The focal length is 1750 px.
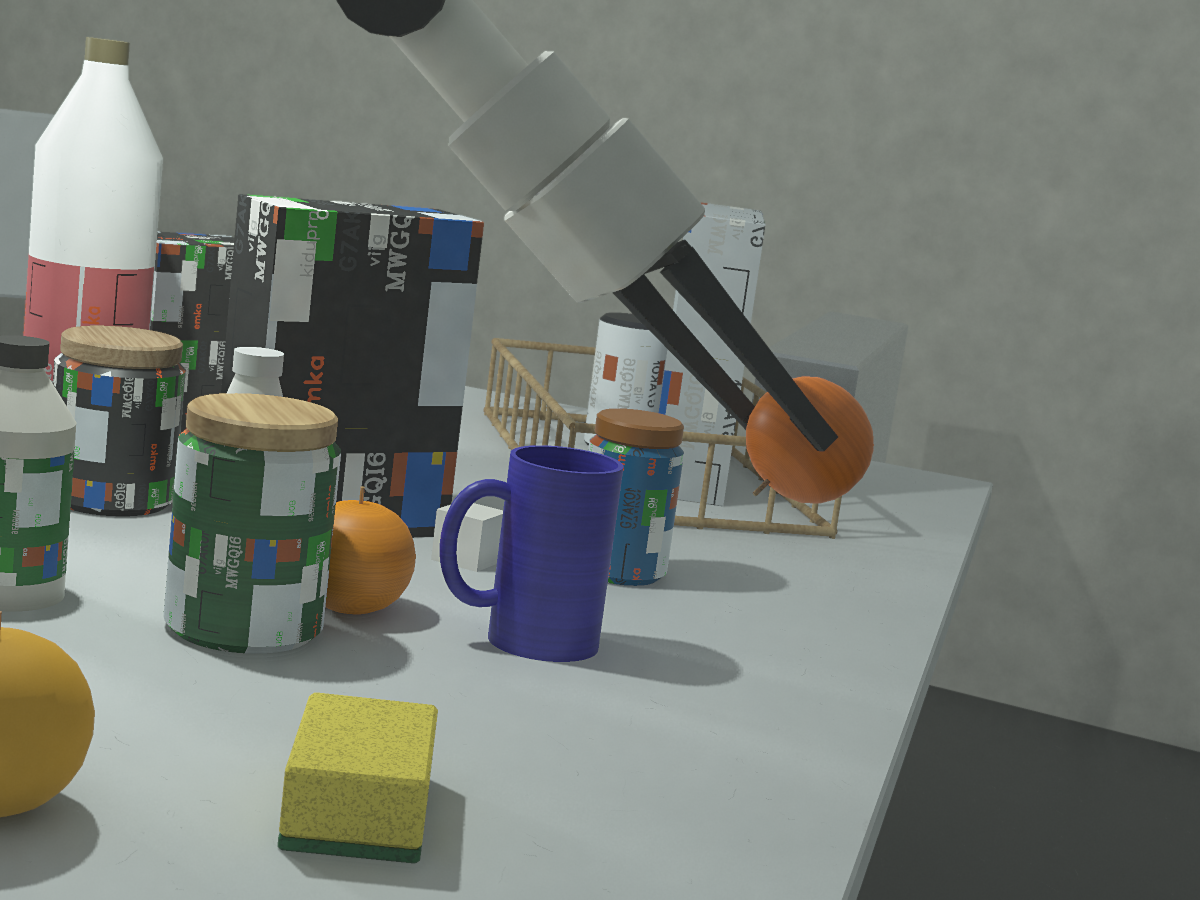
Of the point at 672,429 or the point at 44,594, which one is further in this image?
the point at 672,429

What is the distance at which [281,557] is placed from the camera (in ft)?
3.11

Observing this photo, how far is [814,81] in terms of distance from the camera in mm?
3144

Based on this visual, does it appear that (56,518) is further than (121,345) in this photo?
No

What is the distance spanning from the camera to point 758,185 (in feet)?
10.53

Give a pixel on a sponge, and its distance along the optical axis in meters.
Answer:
(358, 778), 0.728 meters

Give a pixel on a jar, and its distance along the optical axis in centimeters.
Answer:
(252,523), 93.7 centimeters

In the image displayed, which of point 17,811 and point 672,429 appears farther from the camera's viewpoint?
point 672,429

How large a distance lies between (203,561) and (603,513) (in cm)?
22.5

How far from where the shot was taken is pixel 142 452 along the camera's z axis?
3.866ft

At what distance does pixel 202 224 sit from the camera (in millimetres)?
3677

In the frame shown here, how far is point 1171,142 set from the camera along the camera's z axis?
2931 mm

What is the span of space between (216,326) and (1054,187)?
6.485 ft

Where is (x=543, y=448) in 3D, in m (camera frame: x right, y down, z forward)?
(-0.034, -0.001, 1.046)

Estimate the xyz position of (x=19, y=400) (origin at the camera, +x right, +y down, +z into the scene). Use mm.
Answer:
(-318, -27, 959)

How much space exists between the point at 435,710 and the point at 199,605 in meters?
0.20

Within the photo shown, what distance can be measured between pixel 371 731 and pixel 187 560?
223mm

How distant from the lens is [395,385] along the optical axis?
3.910 feet

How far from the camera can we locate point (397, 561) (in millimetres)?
1027
